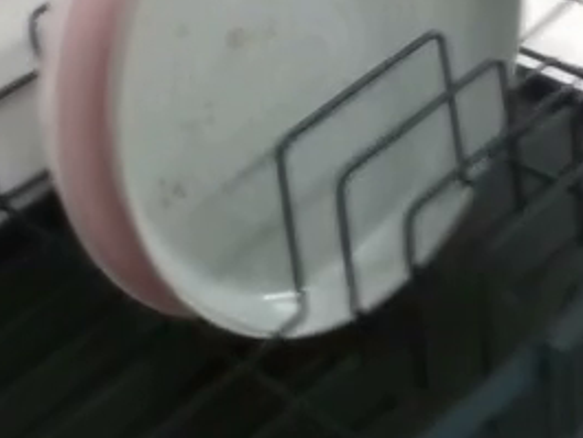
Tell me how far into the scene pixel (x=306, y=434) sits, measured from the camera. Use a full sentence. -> The camera sees pixel (x=306, y=434) at a depth of 48.3 cm.
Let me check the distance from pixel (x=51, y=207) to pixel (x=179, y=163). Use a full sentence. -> Measured point to point, pixel (x=51, y=207) and pixel (x=179, y=163) are 17.0 cm apart.
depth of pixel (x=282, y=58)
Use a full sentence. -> The range from the camera to pixel (x=282, y=58) is 47.4 cm.
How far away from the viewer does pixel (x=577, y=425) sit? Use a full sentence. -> Pixel (x=577, y=425) is at a depth of 47.2 cm.
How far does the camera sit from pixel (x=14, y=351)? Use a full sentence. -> The depth of pixel (x=14, y=351) is 53.7 cm.
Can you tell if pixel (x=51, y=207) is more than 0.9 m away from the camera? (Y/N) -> N.
